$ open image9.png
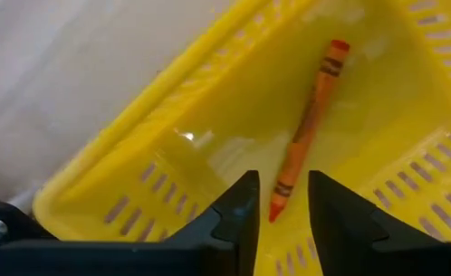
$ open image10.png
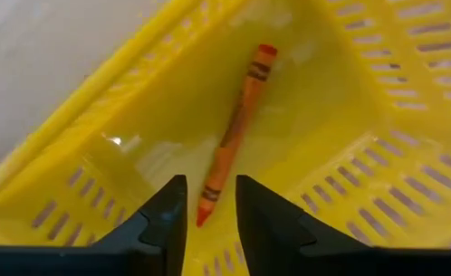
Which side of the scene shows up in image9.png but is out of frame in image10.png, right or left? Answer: left
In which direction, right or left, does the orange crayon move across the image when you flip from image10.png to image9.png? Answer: right
